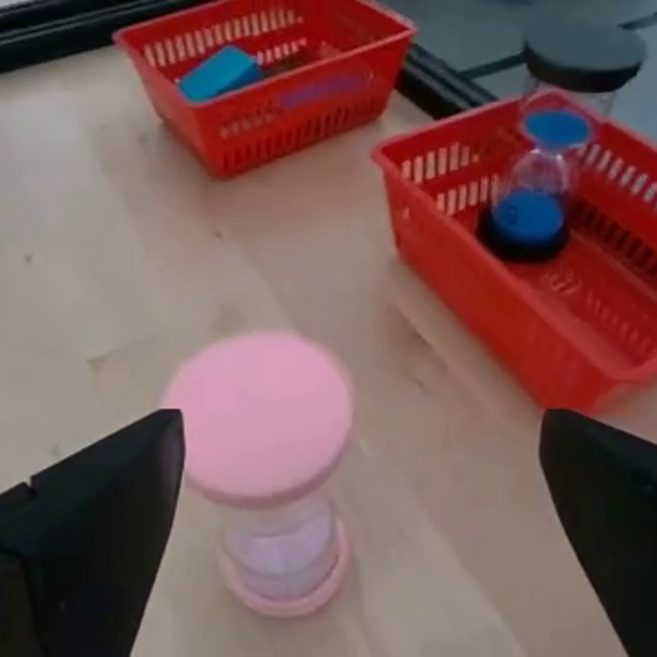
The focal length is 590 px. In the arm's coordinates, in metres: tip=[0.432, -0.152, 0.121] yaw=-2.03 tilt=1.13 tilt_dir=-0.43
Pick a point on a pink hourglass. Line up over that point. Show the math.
Pink hourglass: pixel (261, 464)
Where the gripper would land: (361, 633)
Error right in the image: about -0.021 m
Error up in the image: about 0.004 m
Image right, in the arm's axes = (cos(yaw), sin(yaw)) = (cos(-2.03), sin(-2.03)) = (-0.443, -0.896)
Image up, in the arm's axes = (-sin(yaw), cos(yaw)) = (0.896, -0.443)
Move = error right * image right + error up * image up = -0.021 * (-0.443, -0.896) + 0.004 * (0.896, -0.443) = (0.013, 0.017) m
Goal = tip + move = (0.432, -0.152) + (0.013, 0.017) = (0.445, -0.135) m
Length of the move = sqrt(0.013^2 + 0.017^2) = 0.021 m
Lined up to begin with (within 0.02 m)? 0.021 >= 0.02, so no
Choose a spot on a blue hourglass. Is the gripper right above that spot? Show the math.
Blue hourglass: pixel (531, 168)
Where the gripper would land: (361, 633)
Error right in the image: about 0.091 m
Error up in the image: about 0.183 m
Image right, in the arm's axes = (cos(yaw), sin(yaw)) = (cos(-2.03), sin(-2.03)) = (-0.443, -0.896)
Image up, in the arm's axes = (-sin(yaw), cos(yaw)) = (0.896, -0.443)
Move = error right * image right + error up * image up = 0.091 * (-0.443, -0.896) + 0.183 * (0.896, -0.443) = (0.124, -0.163) m
Goal = tip + move = (0.432, -0.152) + (0.124, -0.163) = (0.556, -0.315) m
Length of the move = sqrt(0.124^2 + (-0.163)^2) = 0.205 m
Lined up (within 0.02 m)? 0.205 >= 0.02, so no
